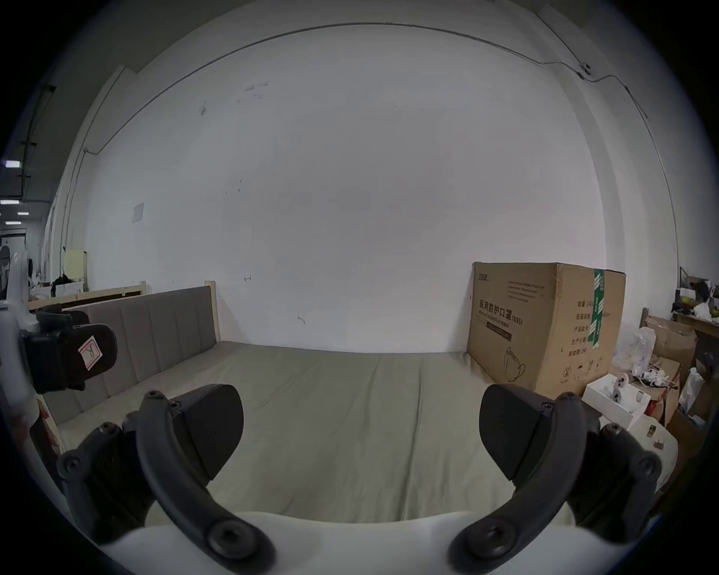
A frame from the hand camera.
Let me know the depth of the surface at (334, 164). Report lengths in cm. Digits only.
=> 102.8
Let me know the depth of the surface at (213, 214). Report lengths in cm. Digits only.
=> 110.3
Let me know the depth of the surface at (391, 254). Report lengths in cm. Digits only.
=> 106.0
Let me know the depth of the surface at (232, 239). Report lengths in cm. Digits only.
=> 111.0
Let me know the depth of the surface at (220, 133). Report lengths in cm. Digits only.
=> 104.1
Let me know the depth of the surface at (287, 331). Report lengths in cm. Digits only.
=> 114.0
